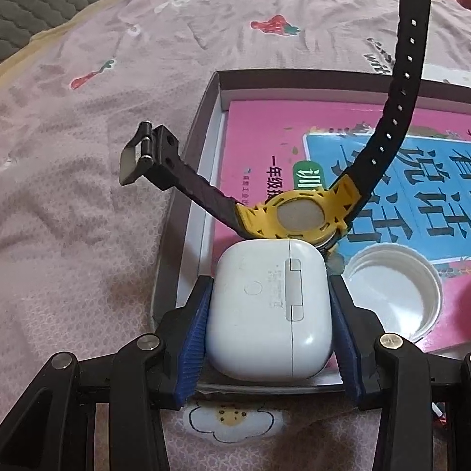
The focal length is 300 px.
The real-world width of the white earbud case is close to 0.041m.
Of the white jar cap and the shallow brown box lid, the lower depth value goes to the white jar cap.
Depth-wise, of the white earbud case and the pink bedsheet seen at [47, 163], the nearer is the white earbud case.
The shallow brown box lid seen at [199, 144] and the white earbud case seen at [271, 306] sit about 0.123m from each other.
